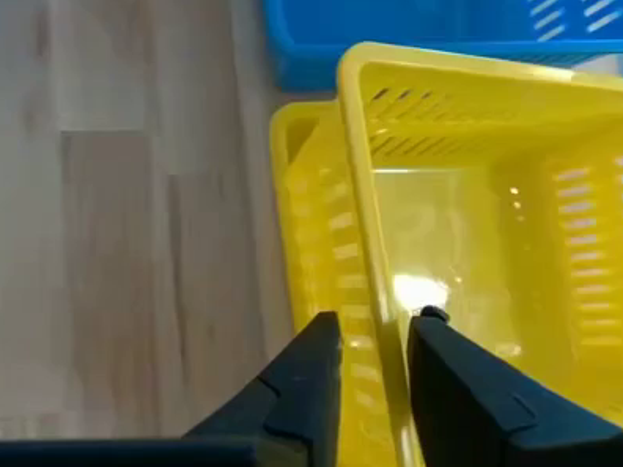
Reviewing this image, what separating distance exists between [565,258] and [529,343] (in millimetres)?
40

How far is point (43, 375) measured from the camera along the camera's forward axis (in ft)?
0.70

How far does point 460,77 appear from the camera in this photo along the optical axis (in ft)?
0.44

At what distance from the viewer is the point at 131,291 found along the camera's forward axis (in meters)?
0.23

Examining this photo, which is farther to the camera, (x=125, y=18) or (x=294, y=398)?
(x=125, y=18)

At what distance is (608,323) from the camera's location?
0.20m

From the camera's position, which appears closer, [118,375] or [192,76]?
[118,375]

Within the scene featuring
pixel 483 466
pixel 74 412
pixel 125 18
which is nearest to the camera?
pixel 483 466

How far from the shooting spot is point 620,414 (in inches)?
6.58

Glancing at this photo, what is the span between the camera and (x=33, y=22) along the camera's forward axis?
0.751 feet

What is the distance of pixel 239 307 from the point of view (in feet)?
0.79

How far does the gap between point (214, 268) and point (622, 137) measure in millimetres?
178

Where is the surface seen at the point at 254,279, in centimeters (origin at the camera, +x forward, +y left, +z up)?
(24.3, 2.7, -2.2)

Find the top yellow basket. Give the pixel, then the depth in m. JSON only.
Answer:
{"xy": [526, 230], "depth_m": 0.227}

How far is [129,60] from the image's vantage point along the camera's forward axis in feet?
0.78

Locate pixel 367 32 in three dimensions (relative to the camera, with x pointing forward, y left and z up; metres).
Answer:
(0.270, -0.030, 0.106)

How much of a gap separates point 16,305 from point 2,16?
125 millimetres
